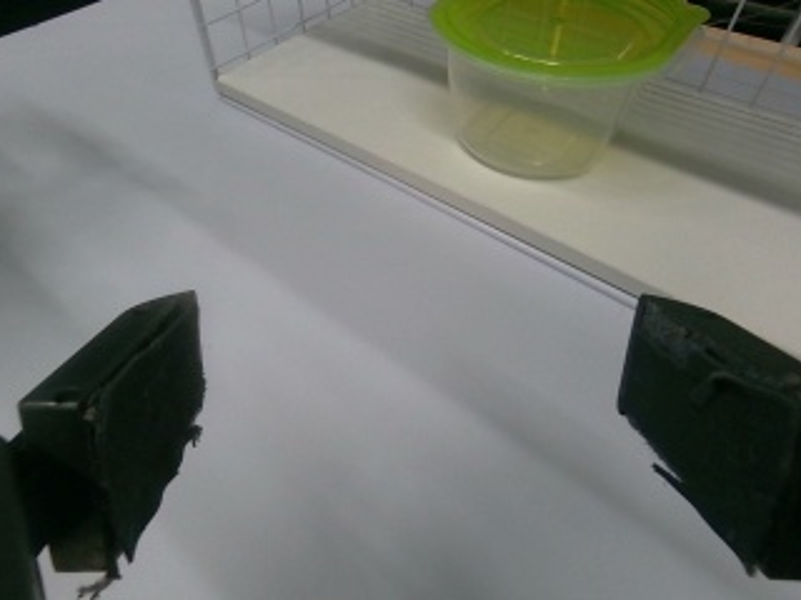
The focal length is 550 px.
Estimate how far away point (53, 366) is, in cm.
21.9
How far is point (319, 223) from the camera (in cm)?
26.7
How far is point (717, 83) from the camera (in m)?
0.307
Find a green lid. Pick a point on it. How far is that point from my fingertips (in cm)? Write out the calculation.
Where the fingertips would meet: pixel (400, 331), depth: about 11.2 cm
Green lid: pixel (546, 38), depth: about 23.6 cm
Ahead = object depth - fingertip depth = 23.6 - 11.2 = 12.4 cm
Right of the fingertips: about 7.4 cm
Down from the fingertips: about -12.1 cm
Straight-line distance = sqrt(ahead^2 + right^2 + down^2) = sqrt(12.4^2 + 7.4^2 + (-12.1)^2) = 18.8 cm
